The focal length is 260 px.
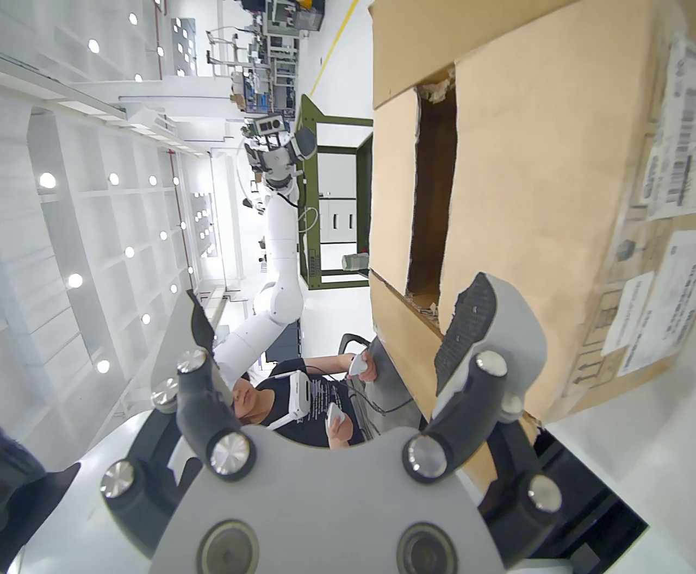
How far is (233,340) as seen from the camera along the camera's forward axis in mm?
604

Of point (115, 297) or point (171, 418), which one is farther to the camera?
point (115, 297)

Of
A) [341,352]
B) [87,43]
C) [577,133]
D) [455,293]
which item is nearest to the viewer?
[577,133]

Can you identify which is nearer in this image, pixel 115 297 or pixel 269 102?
pixel 115 297

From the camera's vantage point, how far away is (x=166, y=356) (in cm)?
8.8

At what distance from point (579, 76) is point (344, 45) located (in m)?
3.615

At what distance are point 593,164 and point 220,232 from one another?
7451mm

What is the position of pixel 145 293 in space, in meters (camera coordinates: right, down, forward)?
(-4.147, 0.385, 5.569)

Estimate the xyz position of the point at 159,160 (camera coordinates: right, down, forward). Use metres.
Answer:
(-4.386, -2.863, 6.295)

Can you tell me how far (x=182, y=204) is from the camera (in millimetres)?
6723

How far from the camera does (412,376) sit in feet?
1.069

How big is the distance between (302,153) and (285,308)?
36.0 centimetres

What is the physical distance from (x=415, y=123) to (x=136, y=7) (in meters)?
8.262

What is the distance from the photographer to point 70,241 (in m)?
4.006

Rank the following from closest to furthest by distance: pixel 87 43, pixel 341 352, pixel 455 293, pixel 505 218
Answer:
pixel 505 218 < pixel 455 293 < pixel 341 352 < pixel 87 43

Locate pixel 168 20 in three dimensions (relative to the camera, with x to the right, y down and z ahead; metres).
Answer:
(-3.685, -5.654, 5.245)

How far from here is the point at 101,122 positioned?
4.612 metres

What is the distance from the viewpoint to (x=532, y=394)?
160mm

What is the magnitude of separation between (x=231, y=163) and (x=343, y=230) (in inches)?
227.68

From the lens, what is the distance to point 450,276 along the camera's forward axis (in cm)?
23.2

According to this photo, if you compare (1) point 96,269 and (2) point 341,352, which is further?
(1) point 96,269

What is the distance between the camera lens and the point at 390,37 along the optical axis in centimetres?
26.0

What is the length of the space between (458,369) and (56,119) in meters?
6.290
